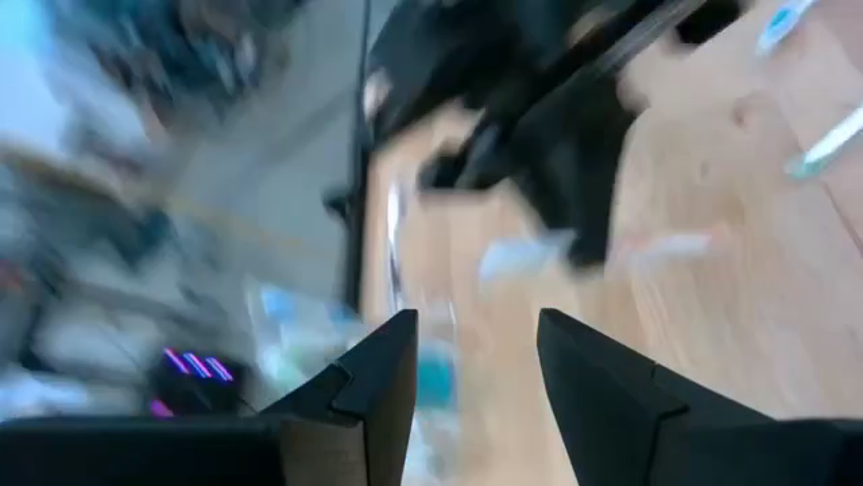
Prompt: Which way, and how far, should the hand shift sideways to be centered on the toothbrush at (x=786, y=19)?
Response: 27.3 cm to the right.

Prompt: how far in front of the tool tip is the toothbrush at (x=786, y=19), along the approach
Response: About 29.6 cm.

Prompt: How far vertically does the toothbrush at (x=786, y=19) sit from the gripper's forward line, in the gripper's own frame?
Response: 10.9 cm up.

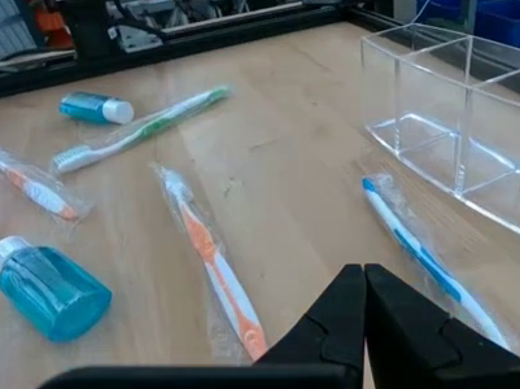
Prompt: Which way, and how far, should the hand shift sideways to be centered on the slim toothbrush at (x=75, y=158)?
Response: 22.0 cm to the left.

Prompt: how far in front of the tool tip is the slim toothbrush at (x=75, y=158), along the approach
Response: About 25.3 cm.

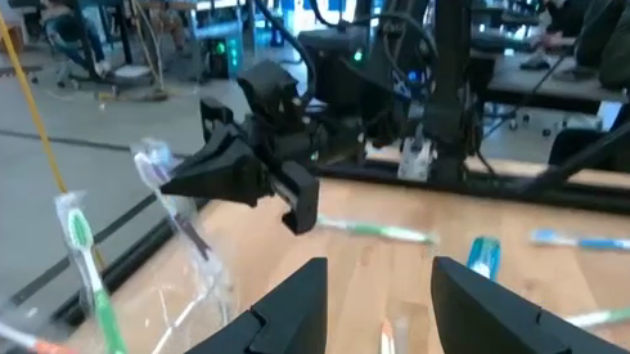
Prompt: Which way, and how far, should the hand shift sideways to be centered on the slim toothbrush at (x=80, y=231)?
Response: 21.1 cm to the left.

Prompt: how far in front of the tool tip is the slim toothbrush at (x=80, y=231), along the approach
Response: About 19.5 cm.

